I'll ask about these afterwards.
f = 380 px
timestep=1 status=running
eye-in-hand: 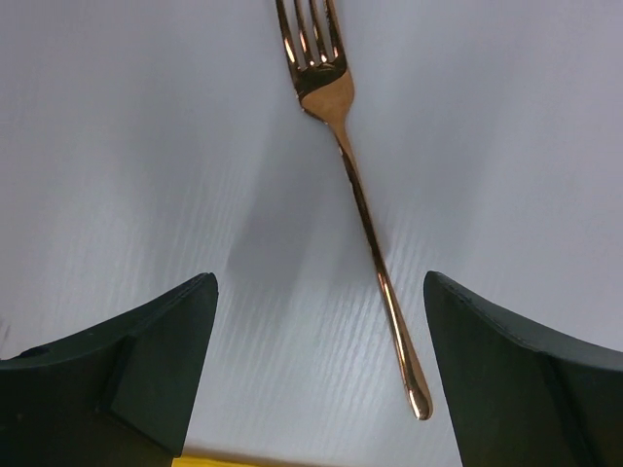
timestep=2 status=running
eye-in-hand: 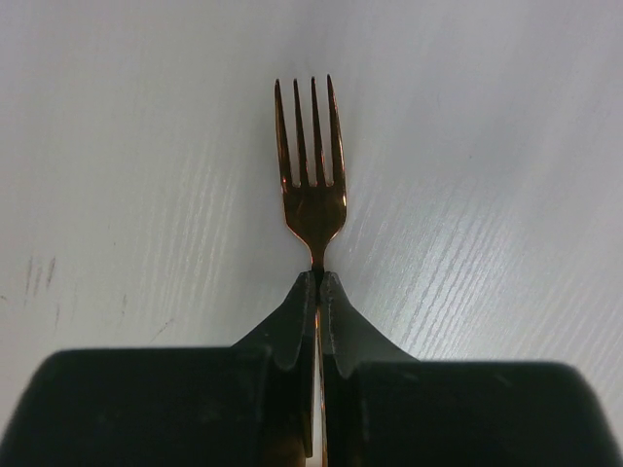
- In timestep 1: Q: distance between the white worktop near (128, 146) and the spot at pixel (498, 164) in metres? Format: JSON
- {"answer_m": 0.154}
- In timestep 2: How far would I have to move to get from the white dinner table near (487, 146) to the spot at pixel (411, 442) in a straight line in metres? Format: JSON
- {"answer_m": 0.122}
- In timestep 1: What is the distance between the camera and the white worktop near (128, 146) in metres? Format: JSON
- {"answer_m": 0.146}
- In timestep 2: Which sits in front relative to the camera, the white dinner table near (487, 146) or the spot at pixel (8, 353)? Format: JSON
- {"answer": "white dinner table near (487, 146)"}
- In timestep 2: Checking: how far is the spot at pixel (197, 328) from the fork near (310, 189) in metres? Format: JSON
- {"answer_m": 0.075}
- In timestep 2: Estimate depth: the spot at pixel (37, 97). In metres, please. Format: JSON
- {"answer_m": 0.132}
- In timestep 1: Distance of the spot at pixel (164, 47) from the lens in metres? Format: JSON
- {"answer_m": 0.140}
